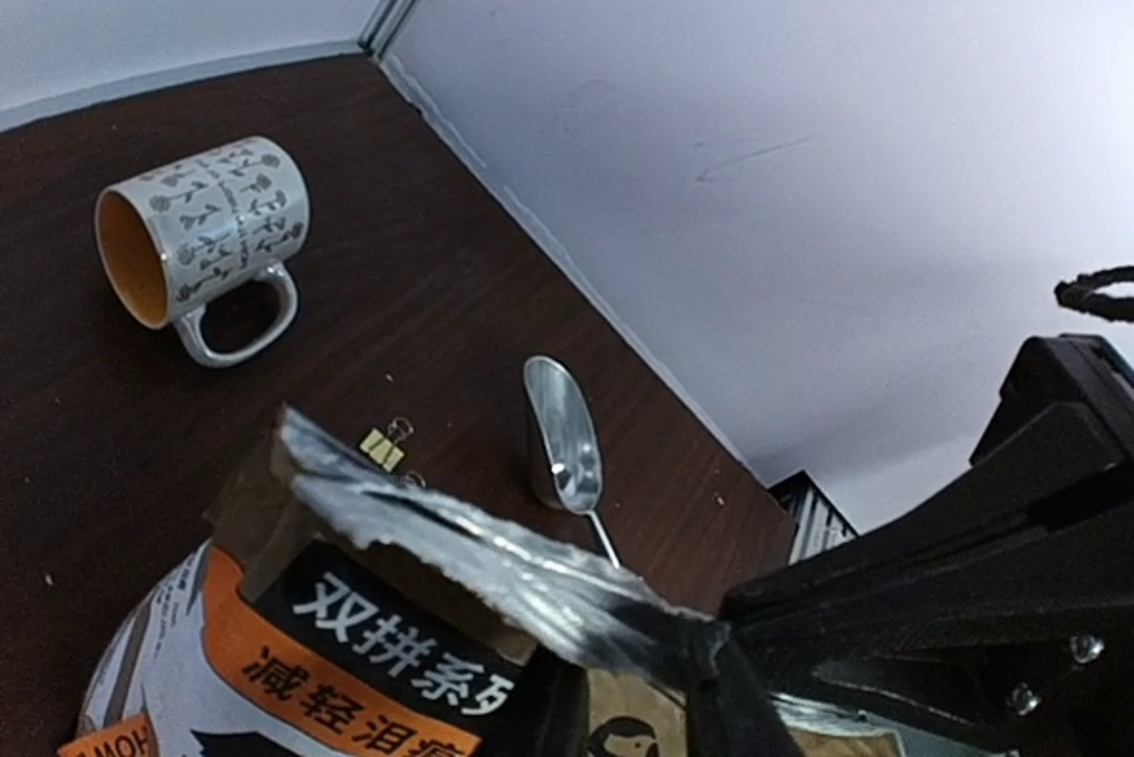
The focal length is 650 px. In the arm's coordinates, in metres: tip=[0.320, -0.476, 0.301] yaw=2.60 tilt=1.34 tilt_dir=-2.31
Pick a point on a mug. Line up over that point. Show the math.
Mug: pixel (205, 225)
Spot straight below the gripper: (636, 651)
Error right in the image ≈ -0.147 m
Error up in the image ≈ 0.221 m
Image right, in the arm's axes = (cos(yaw), sin(yaw)) = (cos(2.60), sin(2.60)) = (-0.857, 0.516)
Image up, in the arm's axes = (-sin(yaw), cos(yaw)) = (-0.516, -0.857)
Move = error right × image right + error up × image up = -0.147 × (-0.857, 0.516) + 0.221 × (-0.516, -0.857) = (0.012, -0.265) m
Goal = tip + move = (0.320, -0.476) + (0.012, -0.265) = (0.332, -0.741) m
Length of the move = √(0.012² + (-0.265)²) = 0.265 m
Lined up before the move (within 0.02 m)? 0.265 ≥ 0.02, so no
